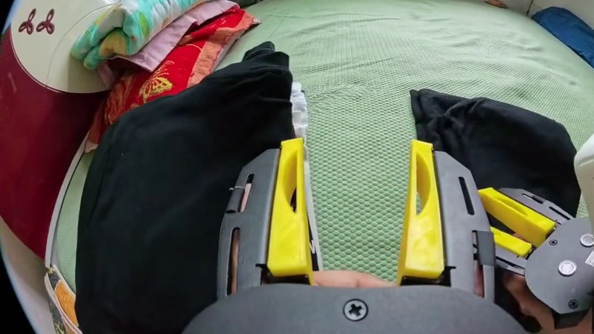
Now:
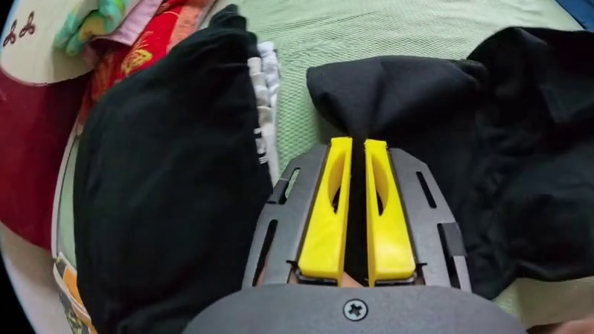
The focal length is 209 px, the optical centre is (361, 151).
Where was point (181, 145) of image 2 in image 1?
[213, 176]
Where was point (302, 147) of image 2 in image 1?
[332, 187]
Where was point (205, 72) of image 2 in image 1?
[245, 104]
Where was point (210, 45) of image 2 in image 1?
[252, 78]
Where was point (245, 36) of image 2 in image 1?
[287, 73]
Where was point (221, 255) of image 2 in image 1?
hidden
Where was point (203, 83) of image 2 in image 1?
[242, 115]
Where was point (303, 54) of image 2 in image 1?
[327, 97]
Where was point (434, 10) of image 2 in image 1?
[445, 55]
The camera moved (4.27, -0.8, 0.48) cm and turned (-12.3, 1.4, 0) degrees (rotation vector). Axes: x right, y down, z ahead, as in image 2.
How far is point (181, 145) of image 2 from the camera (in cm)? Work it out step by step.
Match in image 1: (213, 176)
Lens distortion: too large to triangulate
Estimated depth: about 19.5 cm
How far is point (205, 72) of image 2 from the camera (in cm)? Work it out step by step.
Match in image 1: (245, 104)
Lens distortion: too large to triangulate
Estimated depth: about 19.9 cm
